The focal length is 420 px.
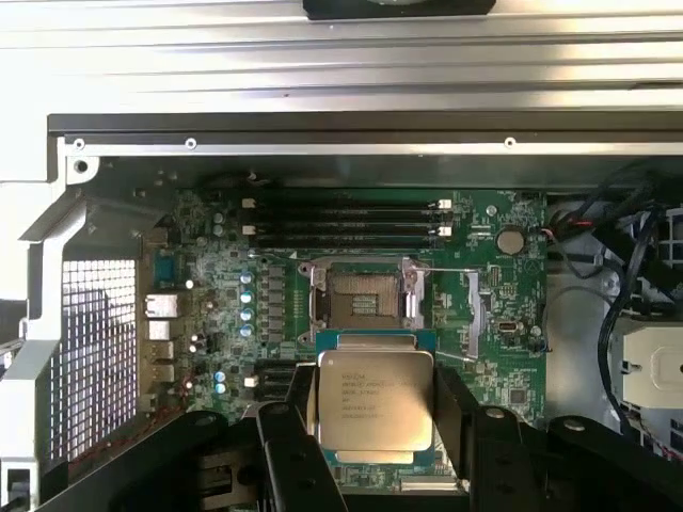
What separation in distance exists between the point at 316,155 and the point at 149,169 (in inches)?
3.99

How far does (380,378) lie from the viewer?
0.138 metres

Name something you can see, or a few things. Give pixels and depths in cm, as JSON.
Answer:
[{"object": "cpu", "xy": [377, 401], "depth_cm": 13.8}]

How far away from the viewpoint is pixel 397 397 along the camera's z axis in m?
0.138

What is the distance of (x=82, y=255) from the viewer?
8.90 inches

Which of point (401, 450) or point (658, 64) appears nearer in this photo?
point (401, 450)

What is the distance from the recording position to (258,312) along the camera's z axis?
1.094 ft

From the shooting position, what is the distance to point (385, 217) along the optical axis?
328 mm

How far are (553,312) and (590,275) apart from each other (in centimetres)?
4.1

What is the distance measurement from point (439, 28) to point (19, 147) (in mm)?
316

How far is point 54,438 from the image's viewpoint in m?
0.200

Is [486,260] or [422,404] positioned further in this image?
[486,260]

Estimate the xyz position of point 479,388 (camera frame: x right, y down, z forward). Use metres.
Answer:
(0.109, 0.101, 0.329)

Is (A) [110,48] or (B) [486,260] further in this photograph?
(A) [110,48]

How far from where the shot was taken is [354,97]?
35.1 cm

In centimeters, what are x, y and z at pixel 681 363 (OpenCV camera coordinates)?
(20.2, 6.1, 24.6)

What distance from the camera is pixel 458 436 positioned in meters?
0.113

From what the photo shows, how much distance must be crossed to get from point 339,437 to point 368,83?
0.982 feet
